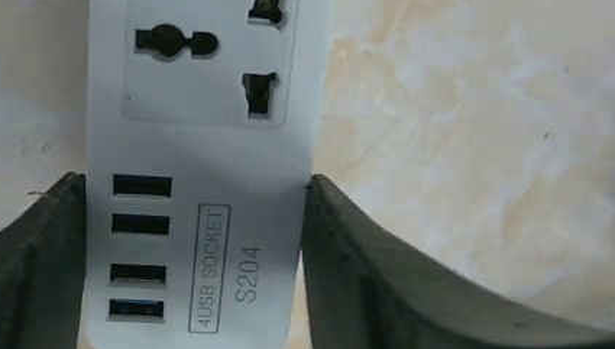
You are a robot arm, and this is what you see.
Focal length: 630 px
point 497,83 rearward offset from the white strip near 210,52:
5.0 centimeters
distance camera to point 152,158:
12.7 centimeters
depth at point 481,181:
18.3 centimeters
point 119,203 or point 560,165 in front:
point 119,203
viewer distance to point 586,220:
19.4 centimeters
3D dist point 152,158 to the white strip near 210,52:
2.5 centimeters
point 236,284 distance to camera:
14.3 centimeters
